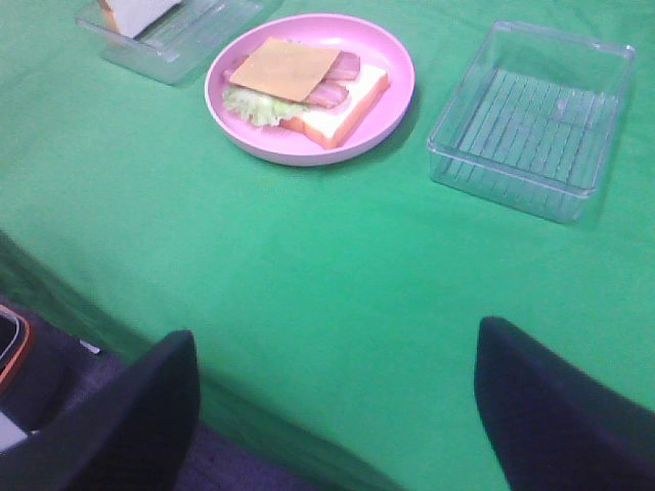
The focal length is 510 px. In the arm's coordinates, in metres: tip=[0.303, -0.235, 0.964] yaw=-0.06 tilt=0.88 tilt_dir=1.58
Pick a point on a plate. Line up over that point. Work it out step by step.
Plate: at (280, 145)
Going straight down, the gripper lands at: (347, 462)
Gap right in the picture ≈ -0.056 m
Gap up in the picture ≈ 0.273 m
Picture right, in the arm's axes = (cos(yaw), sin(yaw)) = (cos(-0.06), sin(-0.06)) = (0.998, -0.060)
Picture up, in the arm's axes = (-sin(yaw), cos(yaw)) = (0.060, 0.998)
Move = gap right × picture right + gap up × picture up = -0.056 × (0.998, -0.060) + 0.273 × (0.060, 0.998) = (-0.040, 0.276) m
Goal = tip + move = (0.303, -0.235) + (-0.040, 0.276) = (0.263, 0.041) m
Length of the move = √((-0.040)² + 0.276²) = 0.279 m
Lined up before the move (within 0.02 m)? 0.279 ≥ 0.02, so no
